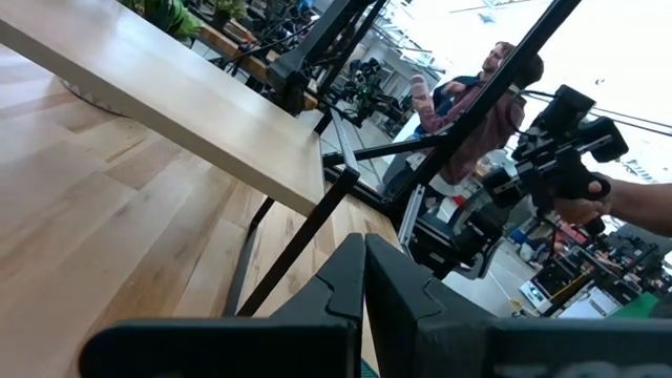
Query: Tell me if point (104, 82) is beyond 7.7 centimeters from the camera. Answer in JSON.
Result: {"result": true}
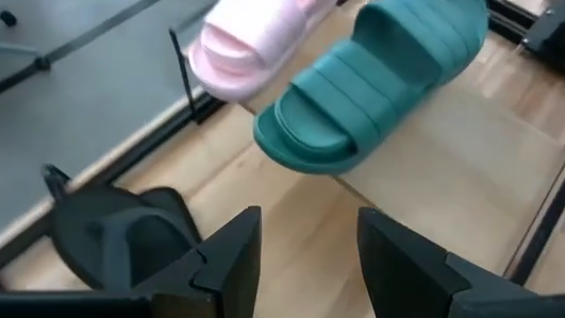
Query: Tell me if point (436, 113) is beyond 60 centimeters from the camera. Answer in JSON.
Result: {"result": false}
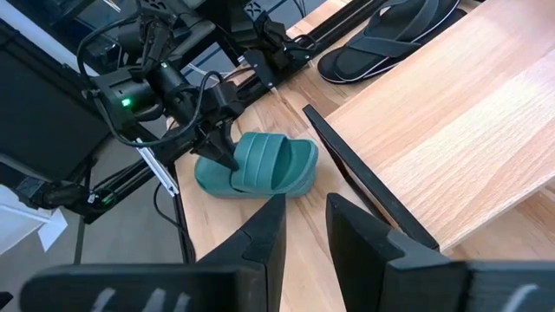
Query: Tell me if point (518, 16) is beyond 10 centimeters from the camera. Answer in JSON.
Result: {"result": true}
